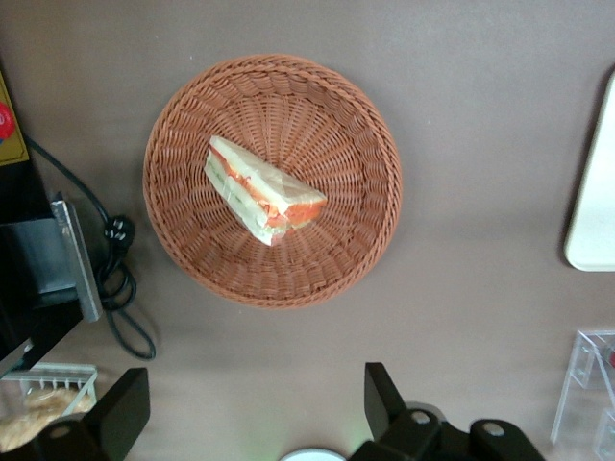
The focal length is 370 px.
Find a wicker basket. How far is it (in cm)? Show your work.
Position in the image: (345, 144)
Endpoints: (208, 70), (337, 294)
Size in pixels = √((337 - 208)² + (294 - 70)²) = 258 px
True size ≈ 29.5 cm
Distance from the camera = focal length × true size / size in pixels = 370 × 29.5 / 258 = 42.3 cm
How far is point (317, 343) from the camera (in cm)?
55.6
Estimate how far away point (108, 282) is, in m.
0.52
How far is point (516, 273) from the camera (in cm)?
51.3
